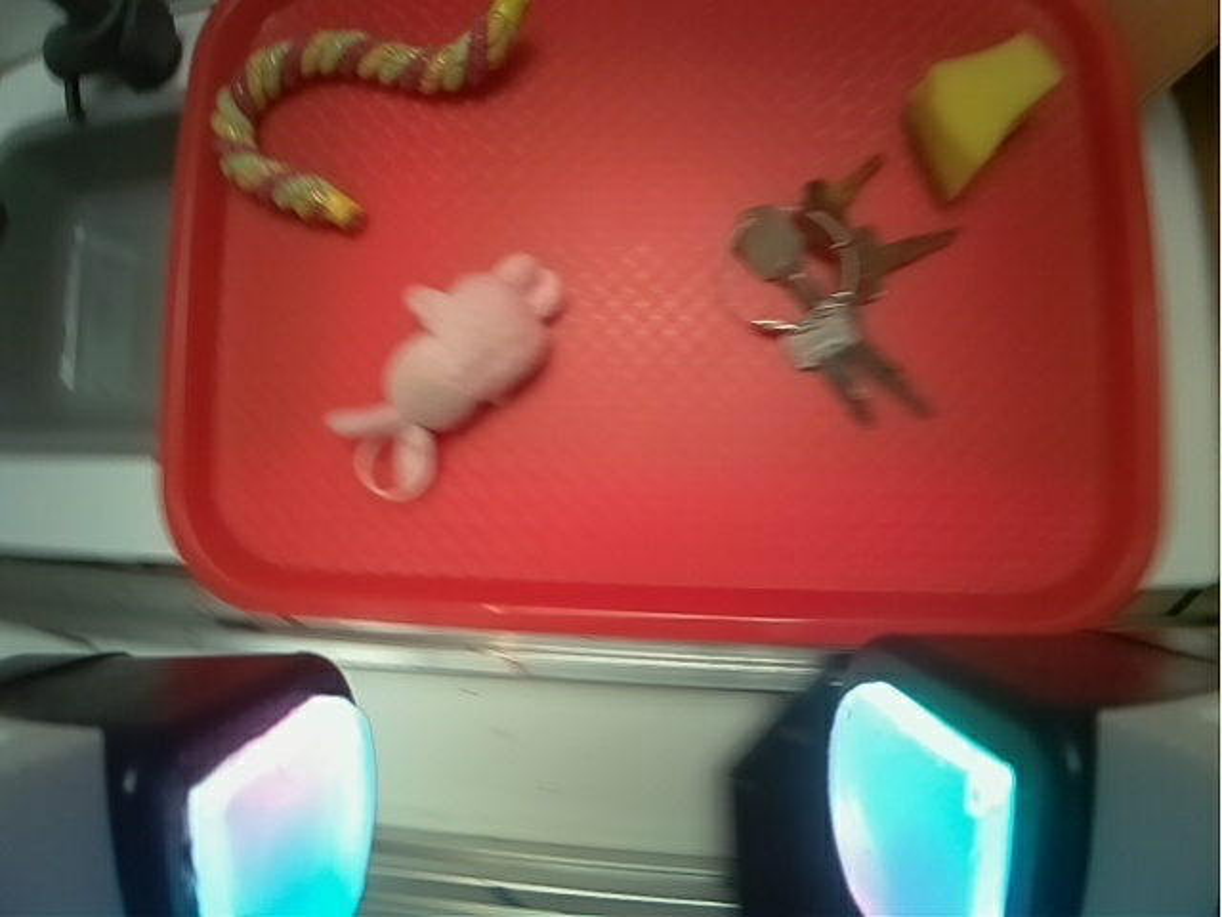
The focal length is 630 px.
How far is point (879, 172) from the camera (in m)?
0.253
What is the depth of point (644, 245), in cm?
26.2
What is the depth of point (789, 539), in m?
0.255
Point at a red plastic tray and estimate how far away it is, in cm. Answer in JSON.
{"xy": [676, 488], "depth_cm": 25.9}
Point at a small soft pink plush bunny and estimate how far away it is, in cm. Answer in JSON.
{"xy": [482, 344], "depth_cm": 23.6}
